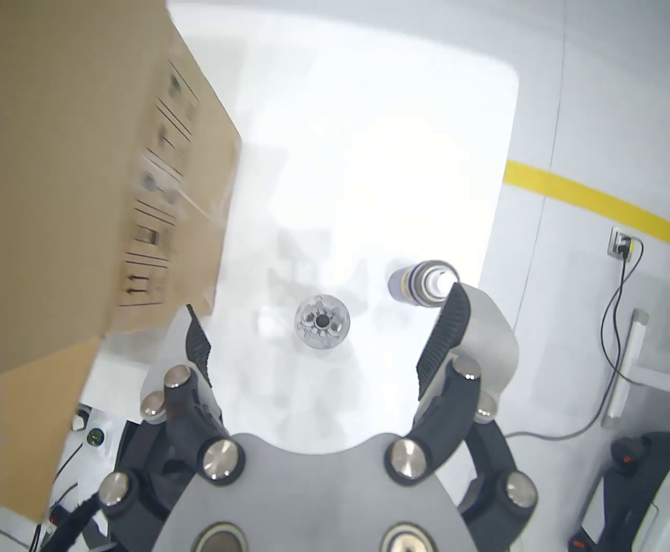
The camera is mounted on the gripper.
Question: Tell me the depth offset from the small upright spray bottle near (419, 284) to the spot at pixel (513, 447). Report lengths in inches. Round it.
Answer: 25 inches

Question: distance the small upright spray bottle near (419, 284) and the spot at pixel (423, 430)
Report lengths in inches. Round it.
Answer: 7 inches

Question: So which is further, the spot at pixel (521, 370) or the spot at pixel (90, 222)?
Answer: the spot at pixel (521, 370)

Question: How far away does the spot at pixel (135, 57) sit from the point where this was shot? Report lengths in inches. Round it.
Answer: 6 inches

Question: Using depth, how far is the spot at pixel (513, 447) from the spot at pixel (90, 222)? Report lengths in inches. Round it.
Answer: 50 inches

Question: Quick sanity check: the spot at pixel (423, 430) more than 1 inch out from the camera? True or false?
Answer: true

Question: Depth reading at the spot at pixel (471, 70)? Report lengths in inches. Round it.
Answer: 12 inches

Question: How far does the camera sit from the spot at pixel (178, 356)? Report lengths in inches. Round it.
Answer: 4 inches

